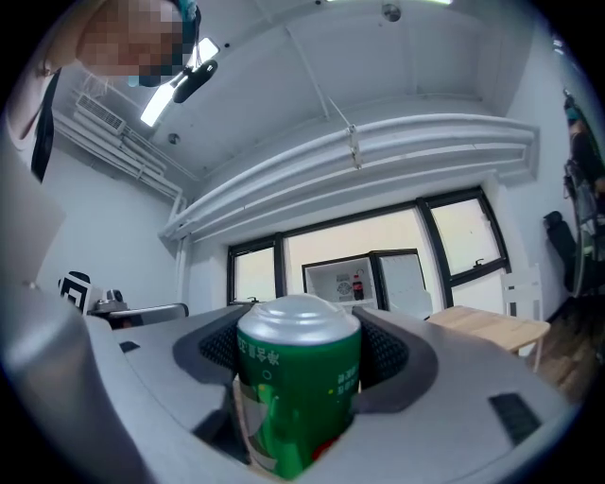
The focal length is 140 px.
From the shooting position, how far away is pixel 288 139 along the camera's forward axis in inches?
66.59

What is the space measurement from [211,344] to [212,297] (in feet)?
6.78

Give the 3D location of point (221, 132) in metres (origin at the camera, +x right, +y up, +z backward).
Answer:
(-1.231, 1.590, -1.670)

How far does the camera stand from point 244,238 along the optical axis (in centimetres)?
184.0

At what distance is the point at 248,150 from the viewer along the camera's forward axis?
1994 millimetres

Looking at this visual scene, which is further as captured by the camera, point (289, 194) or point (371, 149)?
point (289, 194)

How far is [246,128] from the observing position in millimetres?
1679

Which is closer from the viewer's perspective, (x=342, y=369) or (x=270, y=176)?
(x=342, y=369)

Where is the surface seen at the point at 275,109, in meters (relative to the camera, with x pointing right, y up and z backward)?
(-0.374, 1.715, -1.482)

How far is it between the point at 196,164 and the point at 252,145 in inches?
46.51

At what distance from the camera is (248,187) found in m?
1.32

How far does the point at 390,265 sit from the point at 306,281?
47.3cm

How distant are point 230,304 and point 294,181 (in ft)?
5.98

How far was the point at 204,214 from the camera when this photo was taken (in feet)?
5.11

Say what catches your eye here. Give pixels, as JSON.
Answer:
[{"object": "green drink can", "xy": [297, 378]}]

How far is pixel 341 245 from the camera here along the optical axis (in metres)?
1.50

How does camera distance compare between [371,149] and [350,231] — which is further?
[350,231]

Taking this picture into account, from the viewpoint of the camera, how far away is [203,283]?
1.75m
